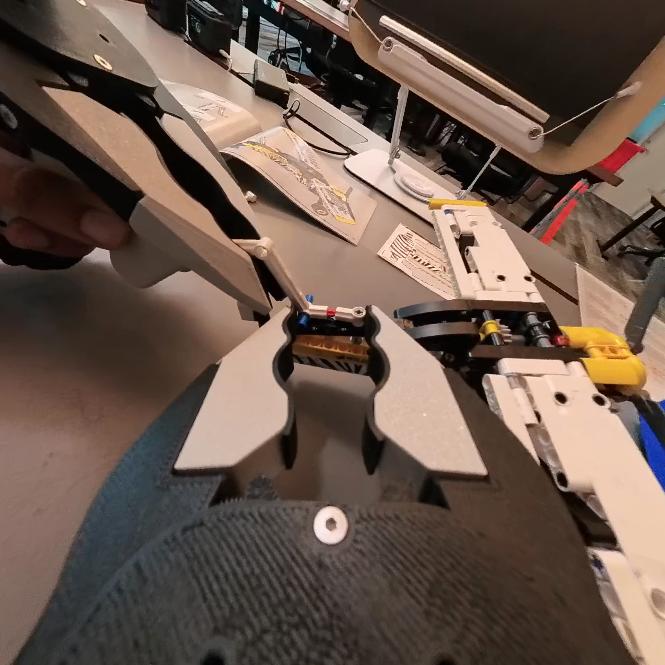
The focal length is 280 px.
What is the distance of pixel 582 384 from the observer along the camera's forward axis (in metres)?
0.123

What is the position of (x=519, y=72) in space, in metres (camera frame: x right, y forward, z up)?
(0.193, 0.288, 0.268)

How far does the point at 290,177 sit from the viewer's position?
1.027 ft

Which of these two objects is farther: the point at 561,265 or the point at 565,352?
the point at 561,265

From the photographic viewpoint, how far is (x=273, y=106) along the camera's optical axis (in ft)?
1.565

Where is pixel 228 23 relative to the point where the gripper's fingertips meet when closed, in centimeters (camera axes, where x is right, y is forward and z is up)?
(-19.0, 35.4, 54.7)

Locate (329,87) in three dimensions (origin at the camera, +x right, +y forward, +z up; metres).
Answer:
(-0.019, 1.577, 1.385)

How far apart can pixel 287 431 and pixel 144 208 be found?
0.093 meters

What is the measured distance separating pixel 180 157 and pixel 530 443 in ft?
0.630

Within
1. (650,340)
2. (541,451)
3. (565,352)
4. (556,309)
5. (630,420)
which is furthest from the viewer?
(650,340)

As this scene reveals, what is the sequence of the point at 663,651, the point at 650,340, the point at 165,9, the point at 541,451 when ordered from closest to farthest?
1. the point at 663,651
2. the point at 541,451
3. the point at 650,340
4. the point at 165,9

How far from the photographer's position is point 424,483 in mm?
64

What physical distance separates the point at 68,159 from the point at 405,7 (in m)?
0.403

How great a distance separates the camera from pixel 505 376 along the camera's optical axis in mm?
124

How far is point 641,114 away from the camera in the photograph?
274 mm

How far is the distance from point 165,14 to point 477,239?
71.6 centimetres

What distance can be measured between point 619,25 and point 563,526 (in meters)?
0.439

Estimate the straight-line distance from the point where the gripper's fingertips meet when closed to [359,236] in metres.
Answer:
0.197

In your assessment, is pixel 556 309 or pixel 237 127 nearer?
pixel 237 127

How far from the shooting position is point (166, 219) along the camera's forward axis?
0.103m

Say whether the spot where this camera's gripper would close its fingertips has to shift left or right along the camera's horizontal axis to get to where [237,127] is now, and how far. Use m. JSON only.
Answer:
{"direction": "left", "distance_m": 0.114}

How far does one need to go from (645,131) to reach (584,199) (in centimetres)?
113.6

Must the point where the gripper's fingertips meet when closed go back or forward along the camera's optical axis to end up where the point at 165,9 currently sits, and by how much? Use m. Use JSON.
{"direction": "forward", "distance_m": 0.346}

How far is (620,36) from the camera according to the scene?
258mm

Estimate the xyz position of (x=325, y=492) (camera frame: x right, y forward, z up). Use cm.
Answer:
(-0.4, 15.4, -8.8)

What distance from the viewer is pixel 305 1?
148.5 cm

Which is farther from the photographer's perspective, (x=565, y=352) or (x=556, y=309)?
(x=556, y=309)
